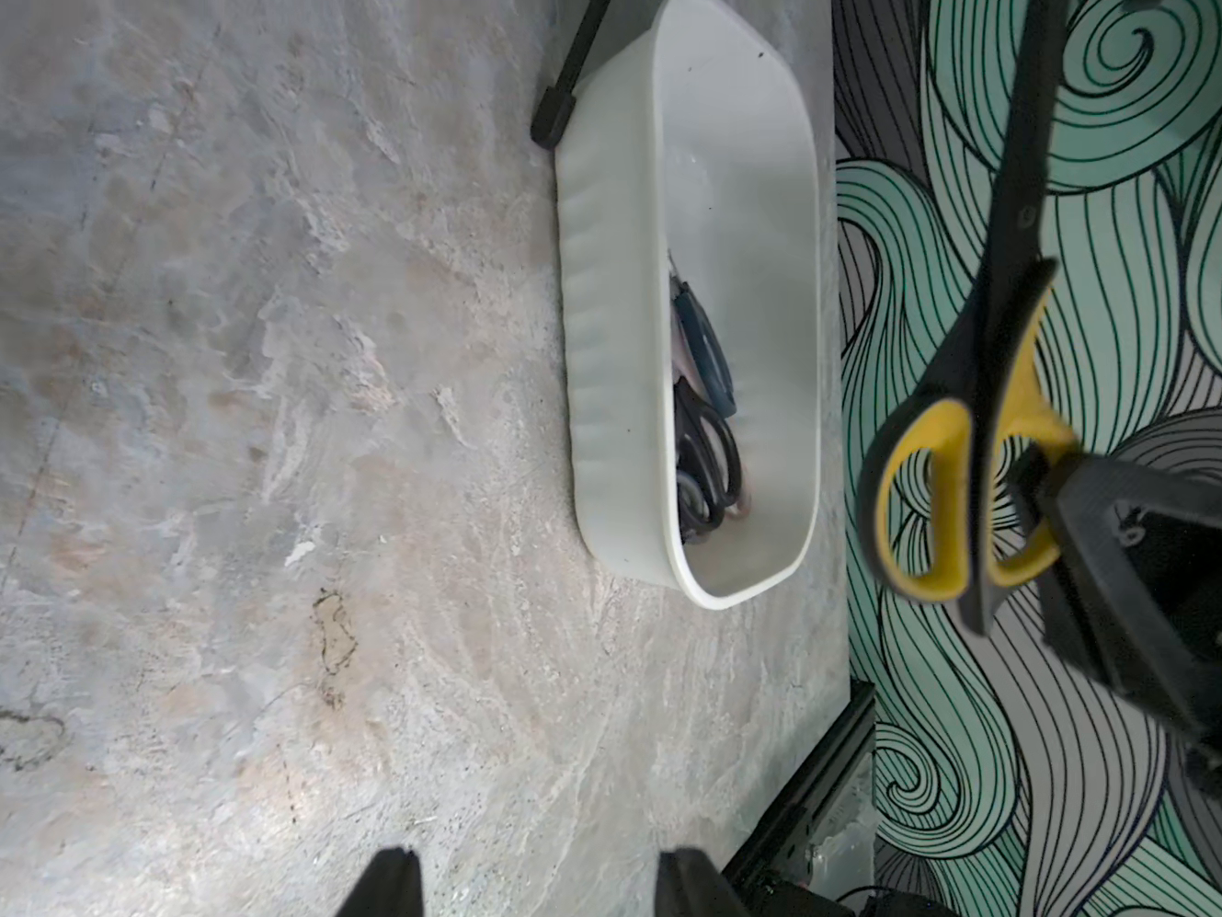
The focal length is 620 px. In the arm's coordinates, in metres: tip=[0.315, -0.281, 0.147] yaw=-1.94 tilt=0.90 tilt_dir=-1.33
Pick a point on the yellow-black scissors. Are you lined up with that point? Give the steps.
Yellow-black scissors: at (977, 402)
Spot straight below the gripper: (218, 704)
Error right in the picture ≈ 0.148 m
Error up in the picture ≈ 0.083 m
Picture right, in the arm's axes = (cos(yaw), sin(yaw)) = (cos(-1.94), sin(-1.94)) = (-0.361, -0.933)
Picture up, in the arm's axes = (-sin(yaw), cos(yaw)) = (0.933, -0.361)
Move = error right · picture right + error up · picture up = 0.148 · (-0.361, -0.933) + 0.083 · (0.933, -0.361) = (0.024, -0.168) m
New position = tip + move = (0.315, -0.281) + (0.024, -0.168) = (0.339, -0.449) m
Distance to move = √(0.024² + (-0.168)²) = 0.170 m
Lined up (within 0.02 m)? 0.170 ≥ 0.02, so no
